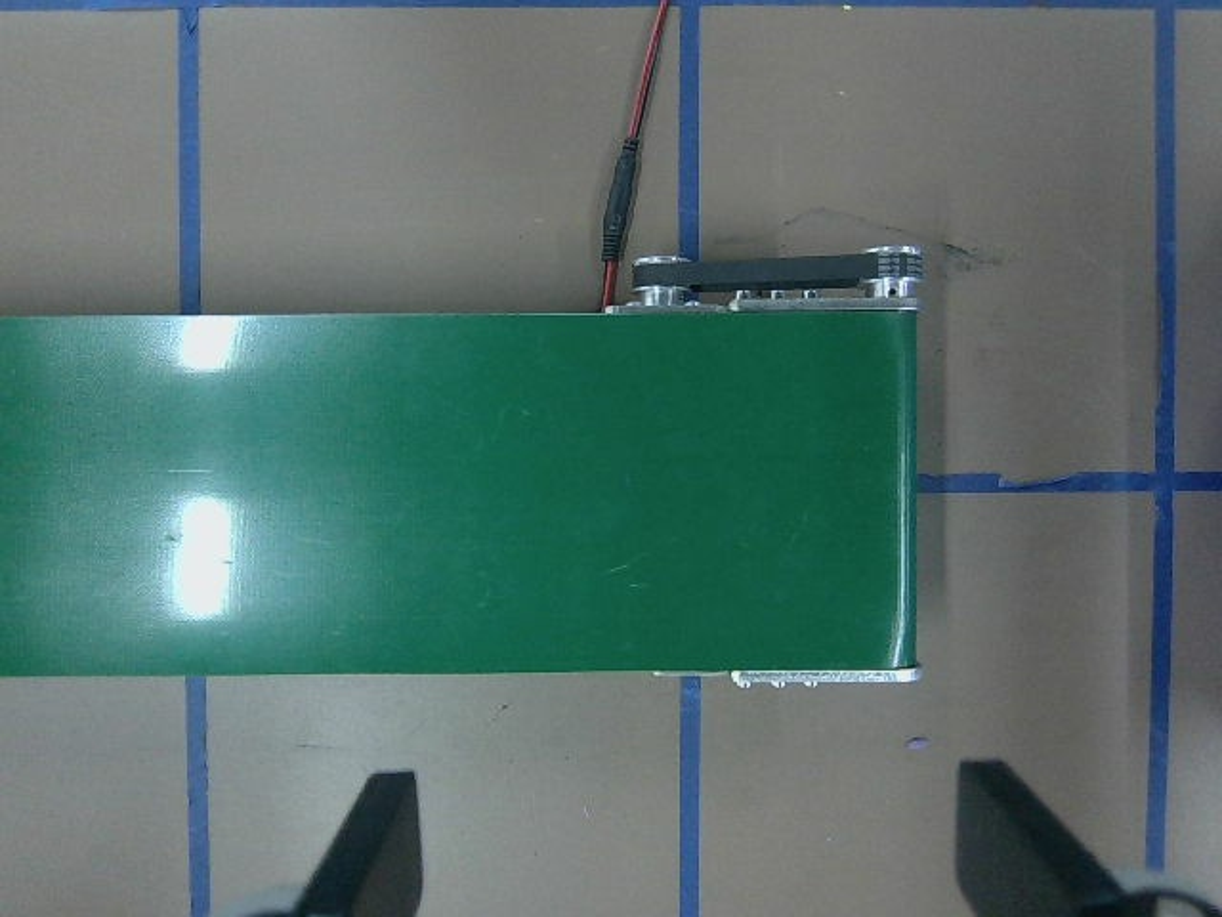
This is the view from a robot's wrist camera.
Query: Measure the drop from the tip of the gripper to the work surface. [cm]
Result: I'd estimate 27.3 centimeters.
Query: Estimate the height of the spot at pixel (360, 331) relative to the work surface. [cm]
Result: Its height is 6.4 centimeters.
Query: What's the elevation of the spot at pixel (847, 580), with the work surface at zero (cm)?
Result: It's 6.7 centimeters up.
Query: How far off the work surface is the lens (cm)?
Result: It's 43.0 centimeters up.
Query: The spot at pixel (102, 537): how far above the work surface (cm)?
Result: It's 6.5 centimeters up.
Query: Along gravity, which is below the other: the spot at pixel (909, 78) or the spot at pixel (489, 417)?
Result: It's the spot at pixel (909, 78).
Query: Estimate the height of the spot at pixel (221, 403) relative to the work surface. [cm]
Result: Its height is 6.4 centimeters.
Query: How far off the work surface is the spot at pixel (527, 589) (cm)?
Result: Its height is 6.6 centimeters.
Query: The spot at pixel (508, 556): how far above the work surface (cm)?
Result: It's 6.5 centimeters up.
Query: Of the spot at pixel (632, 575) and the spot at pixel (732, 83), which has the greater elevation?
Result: The spot at pixel (632, 575) is higher.
